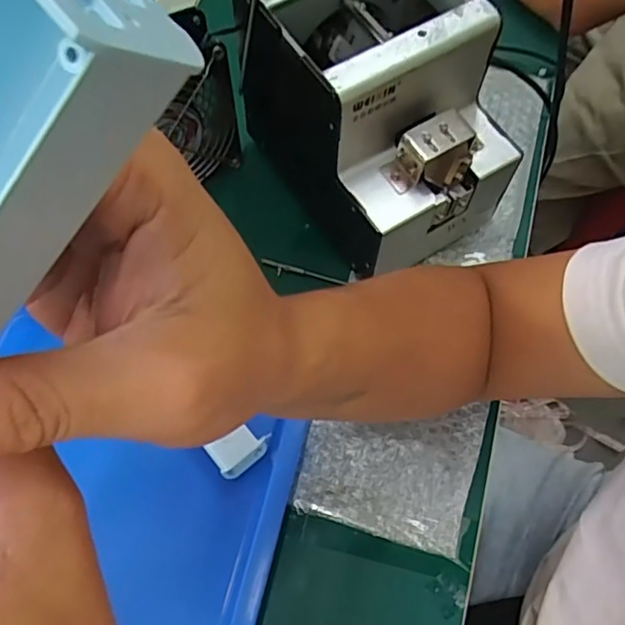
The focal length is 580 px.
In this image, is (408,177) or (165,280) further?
(408,177)

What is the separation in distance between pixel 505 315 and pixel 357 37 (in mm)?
215

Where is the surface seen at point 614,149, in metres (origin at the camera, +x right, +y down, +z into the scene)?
(0.402, -0.213, 0.805)

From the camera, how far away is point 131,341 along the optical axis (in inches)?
5.10

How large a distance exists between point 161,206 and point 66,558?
0.085 m

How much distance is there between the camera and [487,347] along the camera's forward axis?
0.330 metres

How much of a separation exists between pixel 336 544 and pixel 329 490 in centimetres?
3.7

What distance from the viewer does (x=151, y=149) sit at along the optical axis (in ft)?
0.441

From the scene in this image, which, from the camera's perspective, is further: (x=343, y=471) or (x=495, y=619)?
(x=495, y=619)

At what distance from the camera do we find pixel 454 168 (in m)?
0.405

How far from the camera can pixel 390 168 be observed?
1.346 feet

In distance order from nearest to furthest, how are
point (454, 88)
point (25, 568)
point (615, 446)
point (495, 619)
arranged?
1. point (25, 568)
2. point (454, 88)
3. point (495, 619)
4. point (615, 446)

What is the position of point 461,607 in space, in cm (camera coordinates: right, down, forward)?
(9.6, 19.0, 35.2)

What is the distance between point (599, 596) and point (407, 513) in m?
0.124

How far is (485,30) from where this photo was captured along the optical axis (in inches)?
14.93

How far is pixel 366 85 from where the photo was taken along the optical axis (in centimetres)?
36.0

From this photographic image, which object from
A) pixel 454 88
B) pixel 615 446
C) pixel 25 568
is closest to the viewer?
pixel 25 568

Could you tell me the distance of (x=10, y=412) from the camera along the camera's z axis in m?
0.110

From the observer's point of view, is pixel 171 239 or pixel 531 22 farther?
pixel 531 22

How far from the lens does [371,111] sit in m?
0.374

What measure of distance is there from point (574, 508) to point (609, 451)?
10.5 centimetres

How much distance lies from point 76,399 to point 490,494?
0.488 metres

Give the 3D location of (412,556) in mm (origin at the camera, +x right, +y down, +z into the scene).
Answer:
(66, 163, 368)
